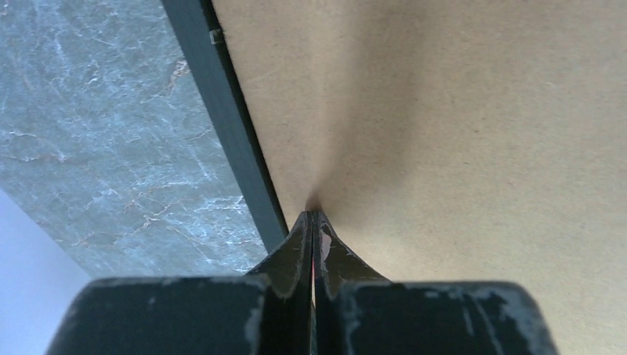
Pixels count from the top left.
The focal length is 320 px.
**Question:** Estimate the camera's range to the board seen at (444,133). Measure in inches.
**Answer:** 4.2 inches or so.

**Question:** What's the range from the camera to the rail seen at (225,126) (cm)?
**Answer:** It's about 14.0 centimetres away.

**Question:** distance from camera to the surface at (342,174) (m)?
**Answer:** About 0.135 metres.

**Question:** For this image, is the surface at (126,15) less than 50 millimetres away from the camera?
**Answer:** No

